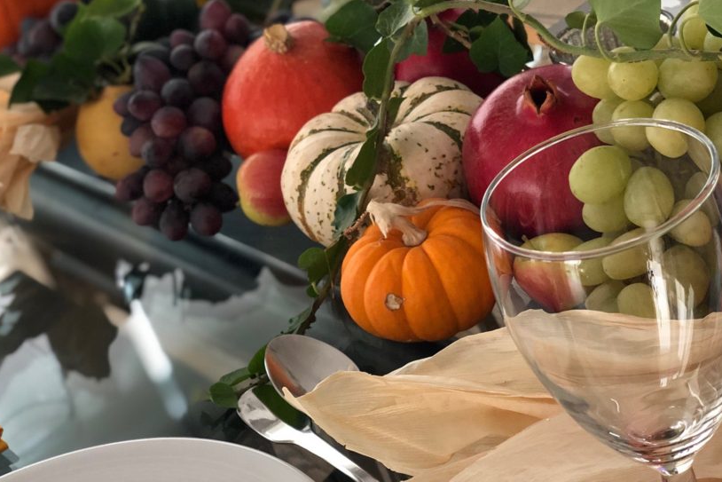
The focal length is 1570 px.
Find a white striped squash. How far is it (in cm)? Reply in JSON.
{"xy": [405, 152], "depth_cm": 88.1}
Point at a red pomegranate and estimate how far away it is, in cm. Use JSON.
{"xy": [517, 134], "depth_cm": 83.0}
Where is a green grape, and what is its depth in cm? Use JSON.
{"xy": [600, 174], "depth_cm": 66.1}
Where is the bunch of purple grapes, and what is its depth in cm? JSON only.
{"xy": [183, 126], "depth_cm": 104.6}
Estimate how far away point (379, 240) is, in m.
0.84
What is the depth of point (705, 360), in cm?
63.7
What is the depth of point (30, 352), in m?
0.98
